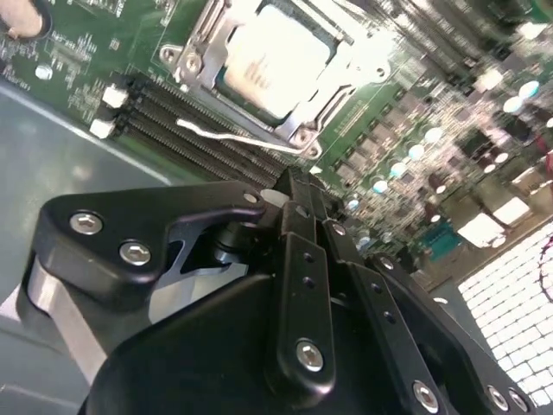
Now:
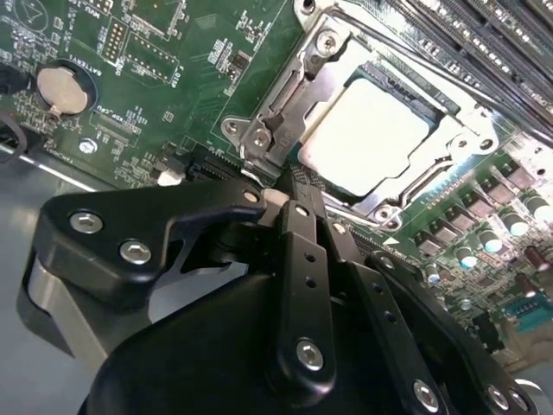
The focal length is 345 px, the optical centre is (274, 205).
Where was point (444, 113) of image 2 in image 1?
[340, 39]
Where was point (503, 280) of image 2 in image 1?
[415, 211]
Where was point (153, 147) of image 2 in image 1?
[102, 74]
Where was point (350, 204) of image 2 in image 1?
[272, 128]
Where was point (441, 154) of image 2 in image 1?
[343, 81]
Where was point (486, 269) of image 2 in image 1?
[399, 199]
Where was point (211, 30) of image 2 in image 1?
out of view
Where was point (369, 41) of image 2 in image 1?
out of view
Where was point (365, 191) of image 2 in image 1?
[284, 114]
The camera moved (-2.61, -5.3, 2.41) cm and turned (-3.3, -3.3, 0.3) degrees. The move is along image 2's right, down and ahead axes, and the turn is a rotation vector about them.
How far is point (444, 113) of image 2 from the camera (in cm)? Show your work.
Match in image 1: (340, 39)
Lens distortion: small
Corrected for the turn = (340, 39) rotated by (3.3, 3.3, -0.3) degrees = (362, 11)
Shift in y = 11 - 113 = -102 px
Pixels from centre = 11 - 205 = -194 px
Depth = (focal length × move down - pixels from centre × move ahead) / shift = (345 × (-5.3) - (-194) × 2.41) / (-102) = (-1828.5 - (-467.54)) / (-102) = -1360.96 / (-102) = 13.3 cm
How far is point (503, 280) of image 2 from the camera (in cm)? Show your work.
Match in image 1: (415, 211)
Lens distortion: small
Corrected for the turn = (415, 211) rotated by (3.3, 3.3, -0.3) degrees = (439, 190)
Shift in y = 190 - 280 = -90 px
Pixels from centre = 190 - 205 = -15 px
Depth = (focal length × move down - pixels from centre × move ahead) / shift = (345 × (-5.3) - (-15) × 2.41) / (-90) = (-1828.5 - (-36.15)) / (-90) = -1792.35 / (-90) = 19.9 cm
